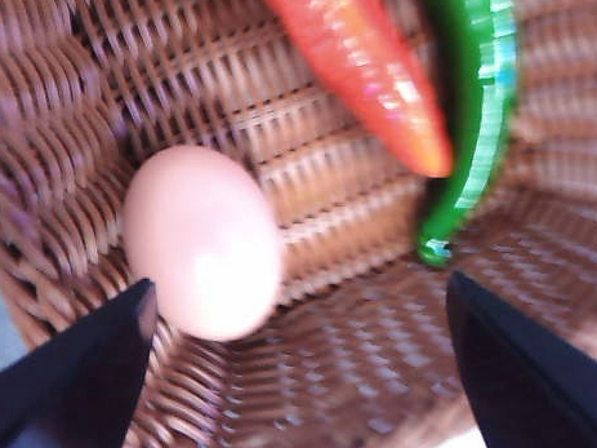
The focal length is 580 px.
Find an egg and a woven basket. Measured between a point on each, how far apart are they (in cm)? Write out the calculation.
Egg: pixel (201, 240), depth ≈ 16.0 cm
Woven basket: pixel (36, 72), depth ≈ 16.2 cm
Difference across the image ≈ 6.5 cm
Depth difference = 16.2 − 16.0 = 0.2 cm
Distance = √(difference across the image² + depth difference²) = √(6.5² + 0.2²) = 6.5 cm
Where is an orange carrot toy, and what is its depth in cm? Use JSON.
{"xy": [320, 8], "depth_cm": 17.2}
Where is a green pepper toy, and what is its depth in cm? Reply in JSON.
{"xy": [468, 47], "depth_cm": 18.6}
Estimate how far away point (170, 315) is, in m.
0.163
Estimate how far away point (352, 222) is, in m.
0.209
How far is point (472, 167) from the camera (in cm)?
19.4
